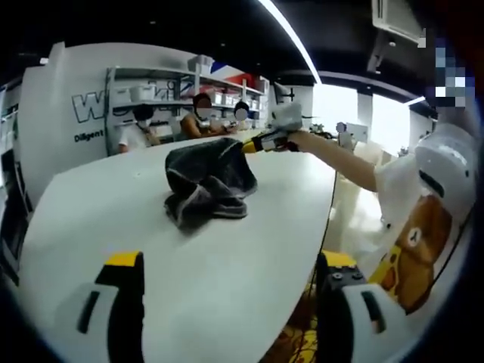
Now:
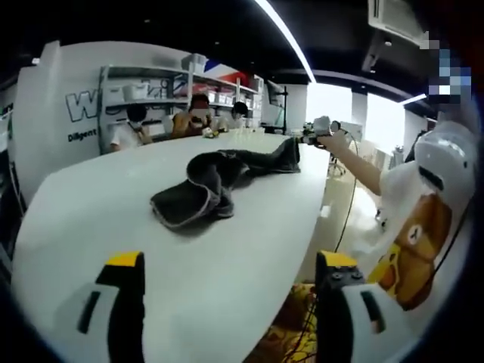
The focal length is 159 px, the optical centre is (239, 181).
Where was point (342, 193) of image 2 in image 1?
[348, 194]
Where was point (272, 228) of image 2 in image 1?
[282, 229]
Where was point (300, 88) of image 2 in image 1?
[306, 90]
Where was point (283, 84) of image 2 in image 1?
[289, 85]
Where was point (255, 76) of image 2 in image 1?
[260, 77]
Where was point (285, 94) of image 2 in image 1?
[291, 95]
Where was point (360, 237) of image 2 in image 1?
[365, 239]
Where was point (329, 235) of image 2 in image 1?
[335, 237]
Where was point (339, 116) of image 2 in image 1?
[344, 118]
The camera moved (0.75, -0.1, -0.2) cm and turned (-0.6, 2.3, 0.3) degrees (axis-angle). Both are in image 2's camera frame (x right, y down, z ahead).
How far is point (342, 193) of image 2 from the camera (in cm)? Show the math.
Same point in image 1: (348, 194)
Lens distortion: too large to triangulate
Depth ≈ 248.8 cm
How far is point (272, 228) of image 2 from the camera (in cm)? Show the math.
Same point in image 1: (282, 229)
Lens distortion: small
Without the rotation = (282, 229) rotated by (0.6, -2.3, -0.3) degrees = (275, 227)
Shift in x = 275 - 272 = 3 px, too small to triangulate
Depth ≈ 29.9 cm
